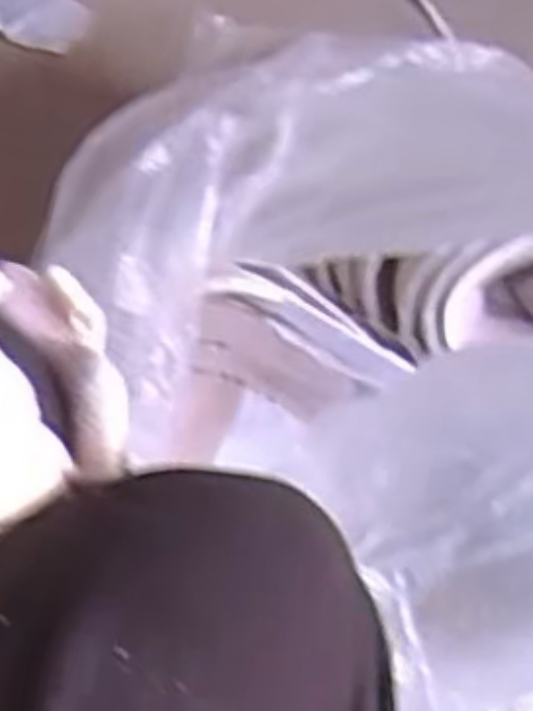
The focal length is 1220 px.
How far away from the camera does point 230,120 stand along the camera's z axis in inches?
22.11

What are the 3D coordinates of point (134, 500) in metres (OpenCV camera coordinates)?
(-0.034, 0.037, 0.308)

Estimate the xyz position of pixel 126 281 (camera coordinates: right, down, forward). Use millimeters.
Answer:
(-63, -33, 555)

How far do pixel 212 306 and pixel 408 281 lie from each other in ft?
0.374

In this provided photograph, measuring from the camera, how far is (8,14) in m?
0.991

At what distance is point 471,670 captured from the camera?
0.454 metres

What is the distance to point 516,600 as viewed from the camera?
426 millimetres

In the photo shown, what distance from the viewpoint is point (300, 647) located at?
0.288 metres

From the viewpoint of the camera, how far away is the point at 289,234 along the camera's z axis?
0.561m

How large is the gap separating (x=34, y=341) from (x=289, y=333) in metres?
0.329

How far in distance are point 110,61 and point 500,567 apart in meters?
0.661

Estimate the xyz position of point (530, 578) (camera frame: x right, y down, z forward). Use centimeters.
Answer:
(9.1, 7.7, 41.9)

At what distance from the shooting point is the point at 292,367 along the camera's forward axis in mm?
695

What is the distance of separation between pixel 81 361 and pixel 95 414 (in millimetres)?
16

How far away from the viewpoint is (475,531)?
0.410m

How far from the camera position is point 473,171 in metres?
0.488
